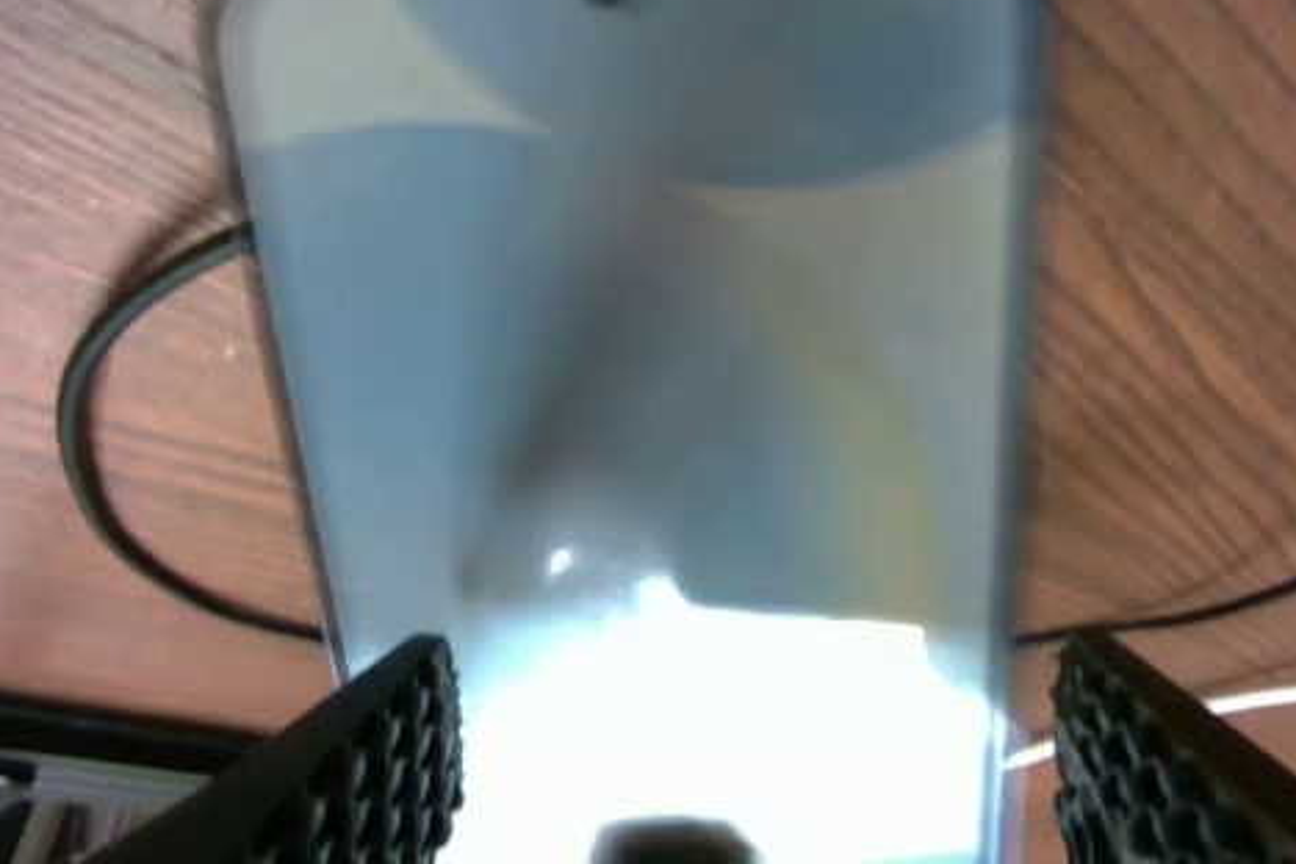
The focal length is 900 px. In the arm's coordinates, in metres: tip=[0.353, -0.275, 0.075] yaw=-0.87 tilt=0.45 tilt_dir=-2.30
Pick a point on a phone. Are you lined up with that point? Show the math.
Phone: at (638, 156)
Spot straight below the gripper: (696, 178)
Offset right in the picture ≈ -0.008 m
Offset up in the picture ≈ 0.016 m
Picture right, in the arm's axes = (cos(yaw), sin(yaw)) = (cos(-0.87), sin(-0.87)) = (0.645, -0.764)
Picture up, in the arm's axes = (-sin(yaw), cos(yaw)) = (0.764, 0.645)
Move = offset right × picture right + offset up × picture up = -0.008 × (0.645, -0.764) + 0.016 × (0.764, 0.645) = (0.007, 0.016) m
Target = tip + move = (0.353, -0.275) + (0.007, 0.016) = (0.360, -0.259) m
Length of the move = √(0.007² + 0.016²) = 0.017 m
Lined up (within 0.02 m)? 0.017 < 0.02, so yes
